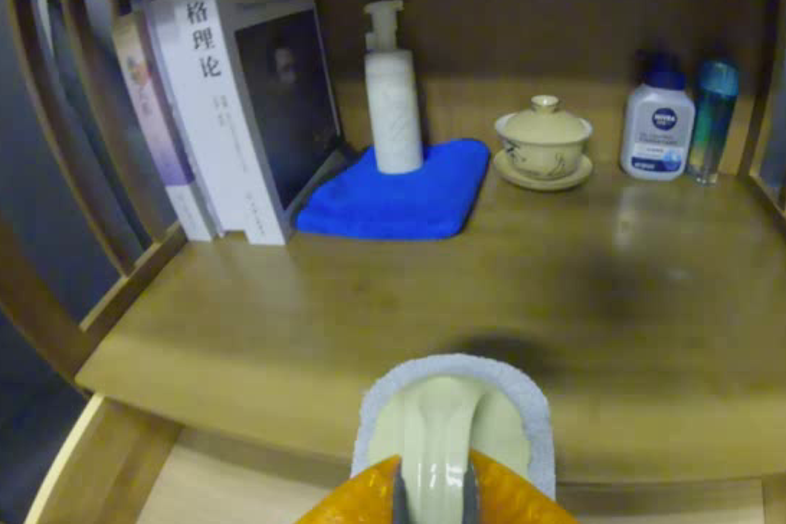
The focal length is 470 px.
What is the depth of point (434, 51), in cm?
38.3
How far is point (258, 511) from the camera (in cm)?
29.7
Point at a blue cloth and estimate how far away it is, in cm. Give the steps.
Pixel: (373, 205)
Opposite edges: (308, 204), (479, 185)
Apparent span = √((479 - 308)² + (204 - 185)²) = 172 px
True span ≈ 14.2 cm
Depth = focal length · true span / apparent span = 470 · 14.2 / 172 = 38.8 cm
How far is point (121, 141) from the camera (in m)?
0.285
